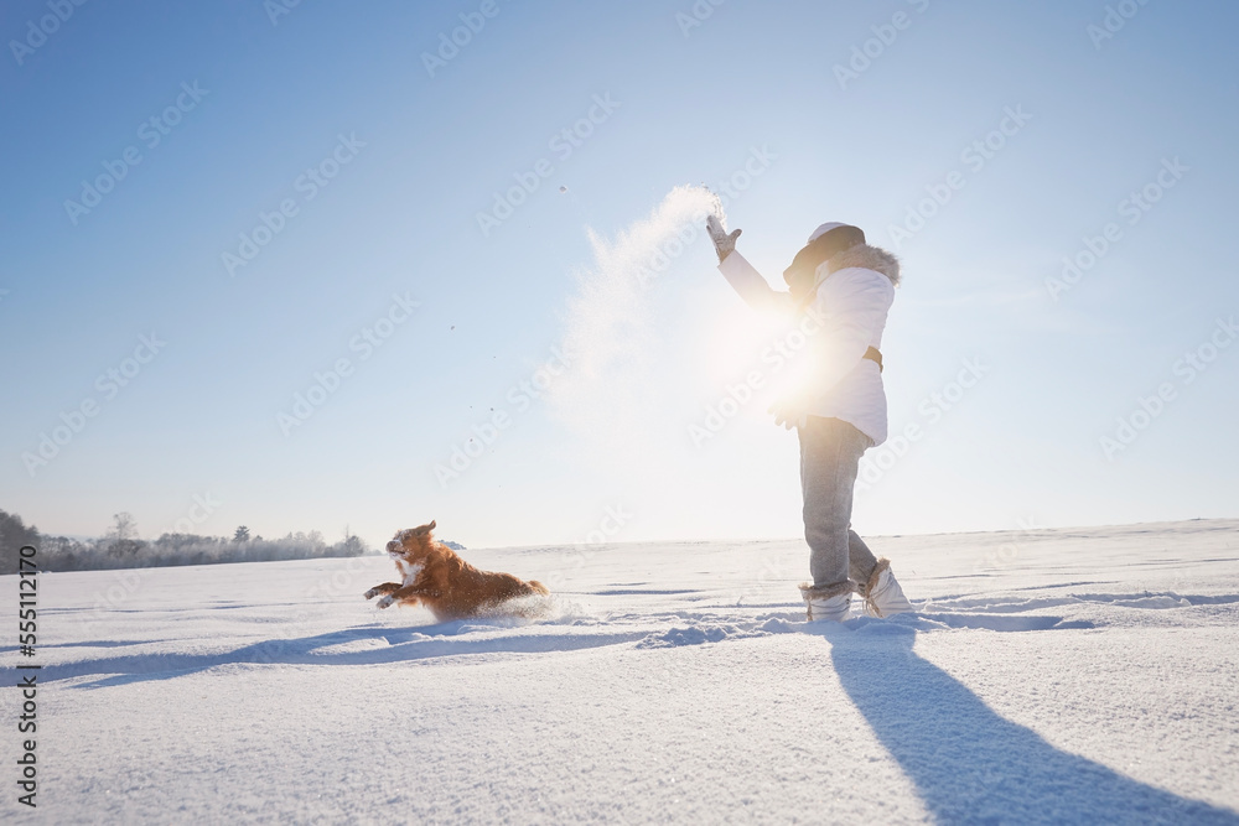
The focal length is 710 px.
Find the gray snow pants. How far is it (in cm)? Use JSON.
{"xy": [833, 500], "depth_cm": 275.6}
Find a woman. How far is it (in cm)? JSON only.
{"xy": [833, 401], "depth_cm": 281.3}
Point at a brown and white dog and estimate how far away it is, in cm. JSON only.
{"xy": [445, 580], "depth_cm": 351.5}
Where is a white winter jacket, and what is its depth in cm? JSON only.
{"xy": [840, 331], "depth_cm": 286.3}
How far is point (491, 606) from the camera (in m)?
3.441
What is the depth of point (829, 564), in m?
2.763
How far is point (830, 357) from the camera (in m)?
2.851
